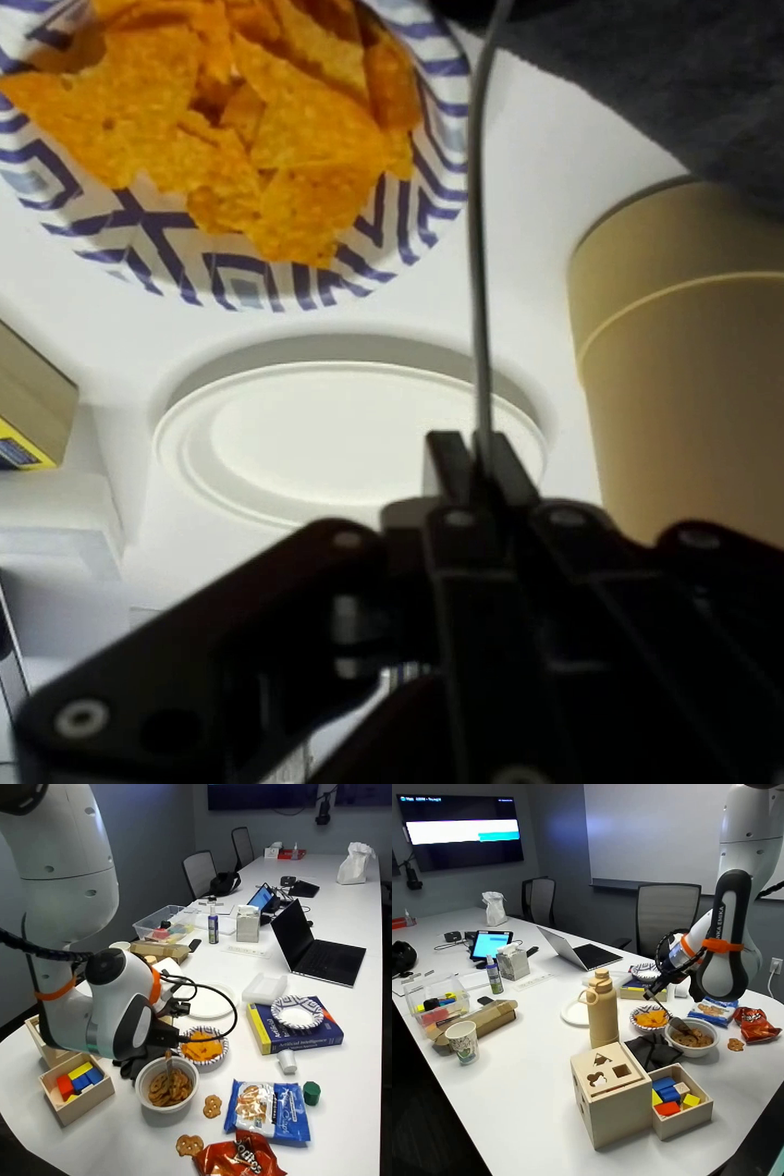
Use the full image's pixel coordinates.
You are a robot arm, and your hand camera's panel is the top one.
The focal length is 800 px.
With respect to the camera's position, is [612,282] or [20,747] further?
[612,282]

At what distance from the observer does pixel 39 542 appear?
1.483 feet

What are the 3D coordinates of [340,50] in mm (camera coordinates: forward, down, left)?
(221, -95, 15)

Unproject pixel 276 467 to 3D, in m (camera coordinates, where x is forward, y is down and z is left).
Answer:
(0.494, 0.047, 0.073)

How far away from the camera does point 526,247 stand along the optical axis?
1.072 feet

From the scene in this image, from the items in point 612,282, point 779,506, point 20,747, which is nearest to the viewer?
point 20,747

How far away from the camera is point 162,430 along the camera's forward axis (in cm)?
42.3

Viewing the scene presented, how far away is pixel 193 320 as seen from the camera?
1.201 feet

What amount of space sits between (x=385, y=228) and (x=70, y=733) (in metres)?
0.220

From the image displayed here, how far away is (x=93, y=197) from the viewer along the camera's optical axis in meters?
0.268

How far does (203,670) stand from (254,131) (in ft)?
0.675

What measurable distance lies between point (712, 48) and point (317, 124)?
11.0 centimetres

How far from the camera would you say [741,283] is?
0.891 feet

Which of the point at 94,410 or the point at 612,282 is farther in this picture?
the point at 94,410

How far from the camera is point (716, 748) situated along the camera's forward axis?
0.254 ft

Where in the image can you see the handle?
(478,219)

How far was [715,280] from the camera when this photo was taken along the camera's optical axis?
0.273 metres

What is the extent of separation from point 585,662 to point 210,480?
40.6 cm
